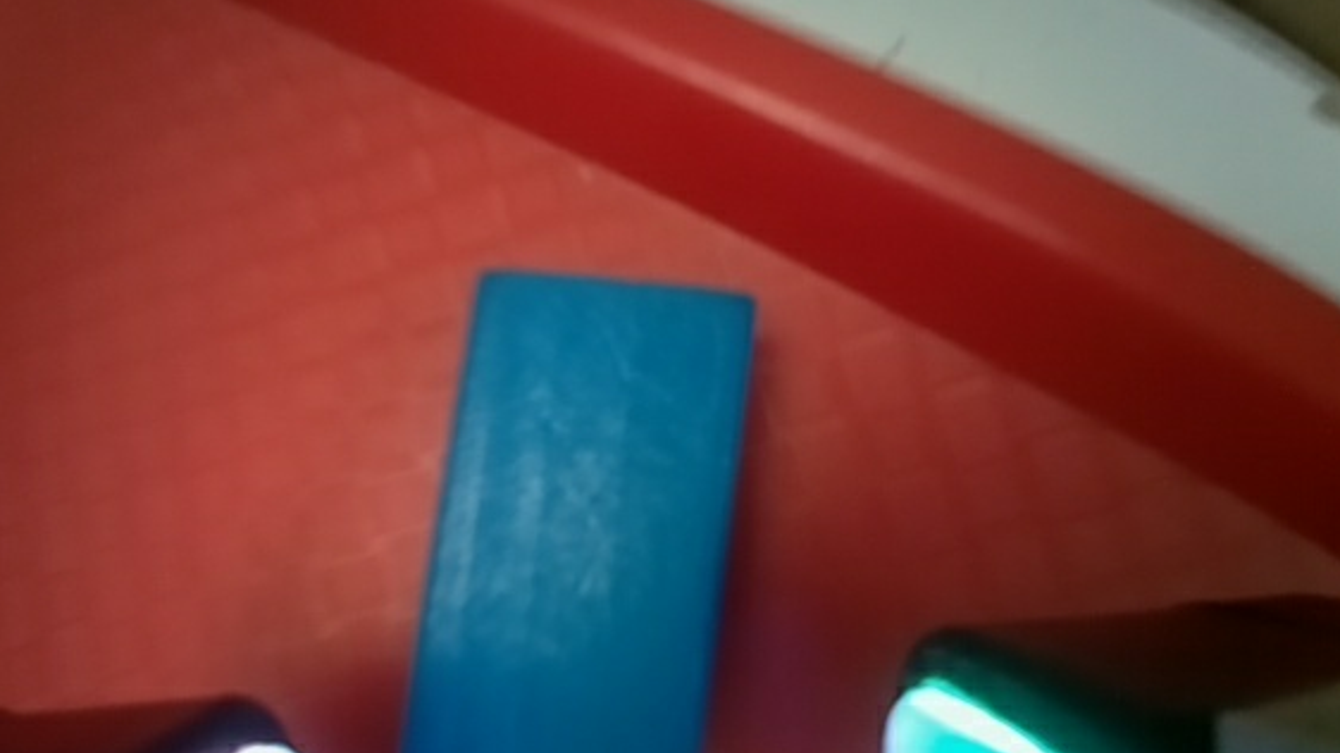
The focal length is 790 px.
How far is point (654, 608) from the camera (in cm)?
8.7
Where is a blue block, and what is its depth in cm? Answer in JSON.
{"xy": [575, 594], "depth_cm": 8.8}
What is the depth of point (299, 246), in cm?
10.7
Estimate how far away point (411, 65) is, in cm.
10.8
